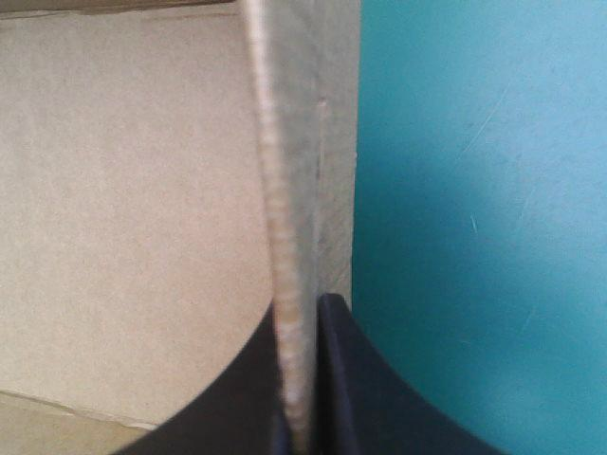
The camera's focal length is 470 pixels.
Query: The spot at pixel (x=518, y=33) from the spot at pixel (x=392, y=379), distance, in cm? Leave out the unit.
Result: 22.9
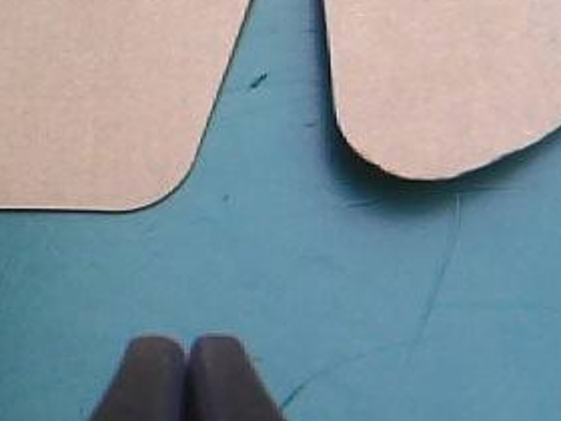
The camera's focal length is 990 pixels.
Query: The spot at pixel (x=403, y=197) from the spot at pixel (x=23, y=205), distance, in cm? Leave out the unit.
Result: 8.8
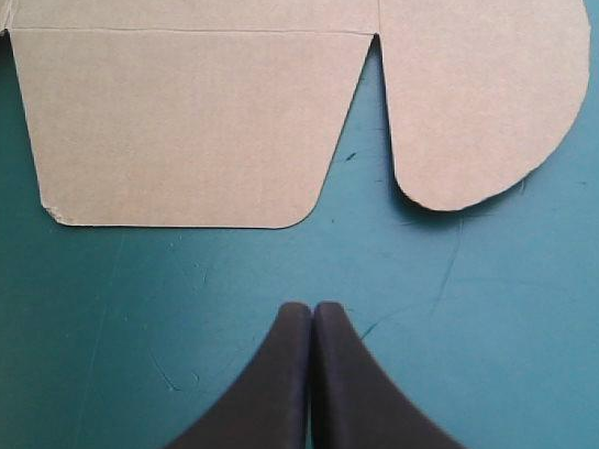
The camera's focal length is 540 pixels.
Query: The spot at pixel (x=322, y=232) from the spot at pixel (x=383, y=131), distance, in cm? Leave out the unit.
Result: 5.2
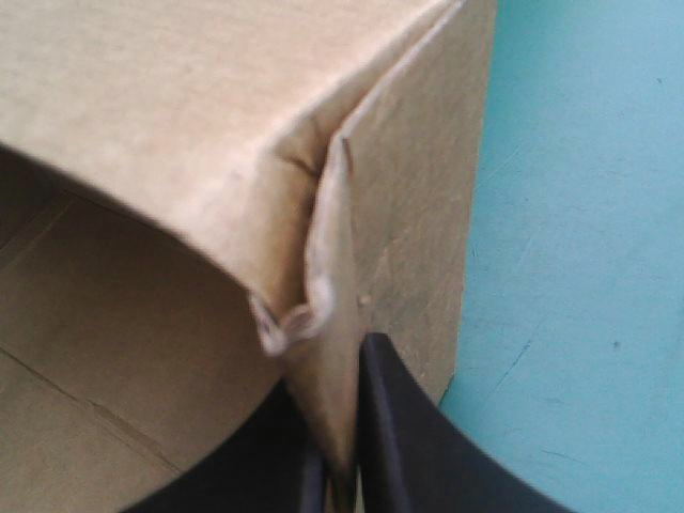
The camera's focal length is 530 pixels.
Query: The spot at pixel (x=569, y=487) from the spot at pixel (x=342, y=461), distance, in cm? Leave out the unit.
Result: 16.0
